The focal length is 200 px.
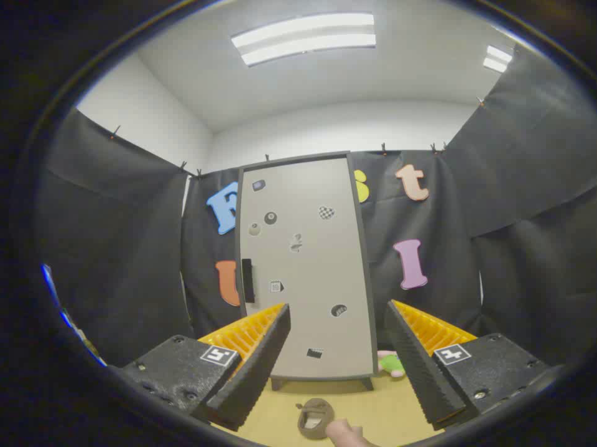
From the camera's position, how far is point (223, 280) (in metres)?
1.25

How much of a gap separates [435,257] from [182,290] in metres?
1.76

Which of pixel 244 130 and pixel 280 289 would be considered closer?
pixel 280 289

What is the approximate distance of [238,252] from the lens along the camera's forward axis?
0.63 meters

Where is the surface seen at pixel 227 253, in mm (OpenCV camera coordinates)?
(-505, 236, 1327)

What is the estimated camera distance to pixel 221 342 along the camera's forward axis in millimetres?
86

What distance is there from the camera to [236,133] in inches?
91.72

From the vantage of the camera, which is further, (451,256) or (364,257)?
(451,256)

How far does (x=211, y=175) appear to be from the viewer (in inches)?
59.00

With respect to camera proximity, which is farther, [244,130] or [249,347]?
[244,130]

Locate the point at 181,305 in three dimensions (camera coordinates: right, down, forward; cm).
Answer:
(-88.0, 65.3, 113.4)

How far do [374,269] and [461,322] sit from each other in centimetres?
72.3

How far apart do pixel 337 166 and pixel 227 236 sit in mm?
1025

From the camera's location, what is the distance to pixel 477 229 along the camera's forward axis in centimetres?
72.5

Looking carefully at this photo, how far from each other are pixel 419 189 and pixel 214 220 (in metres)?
1.50

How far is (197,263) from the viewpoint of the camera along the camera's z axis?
1321 mm

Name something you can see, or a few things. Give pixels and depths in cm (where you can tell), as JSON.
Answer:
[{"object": "brown shoe", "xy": [314, 418]}, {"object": "tall grey shoe cabinet", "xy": [305, 266], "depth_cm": 56.7}, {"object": "yellow floor", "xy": [383, 410]}, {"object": "dark vertical handle", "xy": [247, 280], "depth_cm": 59.6}]

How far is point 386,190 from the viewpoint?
124.2 centimetres
